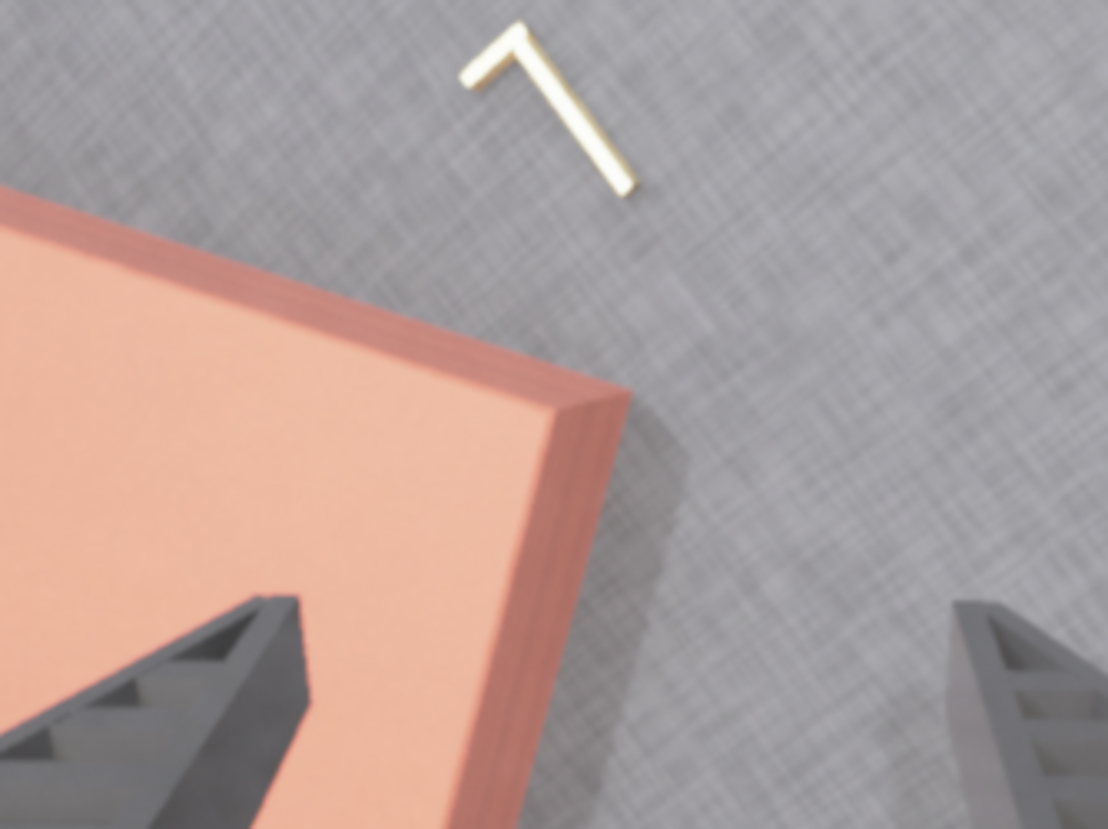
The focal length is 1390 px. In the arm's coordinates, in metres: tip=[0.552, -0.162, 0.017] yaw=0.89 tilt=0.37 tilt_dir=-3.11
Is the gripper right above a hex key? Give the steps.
Hex key: at (558, 97)
Spot straight below the gripper: (848, 472)
Gap right in the image: about -0.050 m
Gap up in the image: about 0.063 m
Image right, in the arm's axes = (cos(yaw), sin(yaw)) = (cos(0.89), sin(0.89)) = (0.629, 0.777)
Image up, in the arm's axes = (-sin(yaw), cos(yaw)) = (-0.777, 0.629)
Move = gap right * image right + gap up * image up = -0.050 * (0.629, 0.777) + 0.063 * (-0.777, 0.629) = (-0.080, 0.001) m
New position = tip + move = (0.552, -0.162) + (-0.080, 0.001) = (0.472, -0.161) m
Length of the move = sqrt((-0.080)^2 + 0.001^2) = 0.080 m
Lined up (within 0.02 m)? 0.080 >= 0.02, so no
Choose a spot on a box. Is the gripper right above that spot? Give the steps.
Box: at (58, 505)
Spot straight below the gripper: (848, 472)
Gap right in the image: about -0.126 m
Gap up in the image: about -0.005 m
Image right, in the arm's axes = (cos(yaw), sin(yaw)) = (cos(0.89), sin(0.89)) = (0.629, 0.777)
Image up, in the arm's axes = (-sin(yaw), cos(yaw)) = (-0.777, 0.629)
Move = gap right * image right + gap up * image up = -0.126 * (0.629, 0.777) + (-0.005) * (-0.777, 0.629) = (-0.075, -0.101) m
New position = tip + move = (0.552, -0.162) + (-0.075, -0.101) = (0.477, -0.263) m
Length of the move = sqrt((-0.075)^2 + (-0.101)^2) = 0.126 m
Lined up (within 0.02 m)? 0.126 >= 0.02, so no
